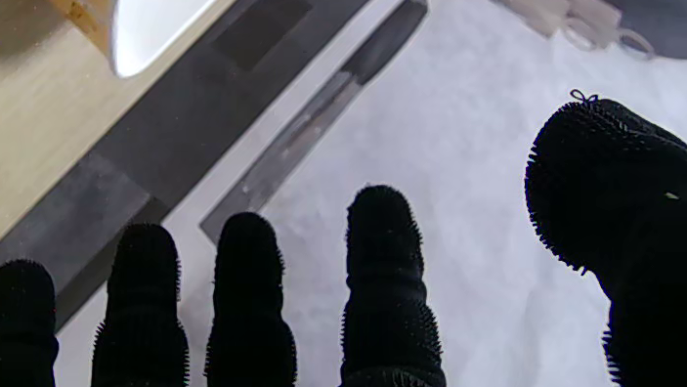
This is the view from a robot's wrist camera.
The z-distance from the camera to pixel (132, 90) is 45.3 cm.
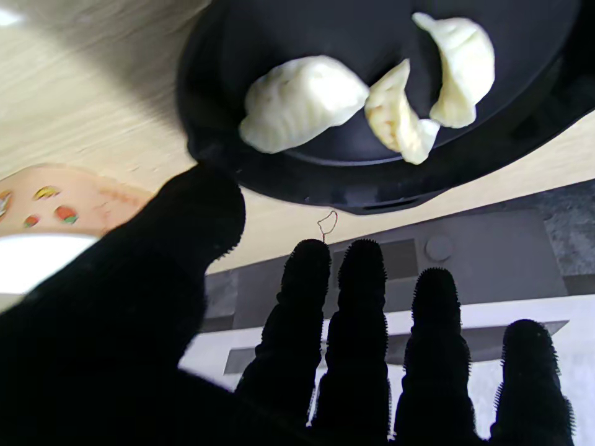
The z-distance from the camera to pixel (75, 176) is 24.2 cm.
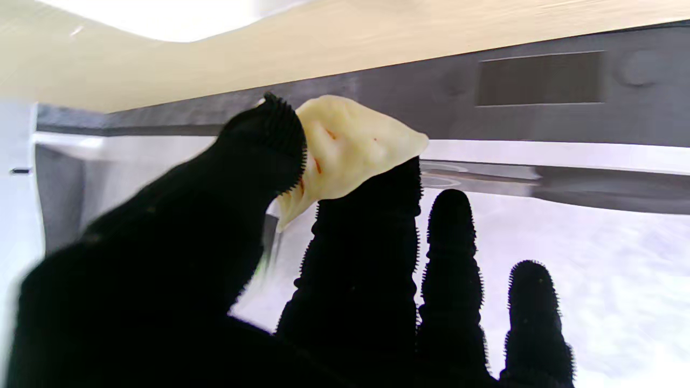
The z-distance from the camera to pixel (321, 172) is 11.2 cm.
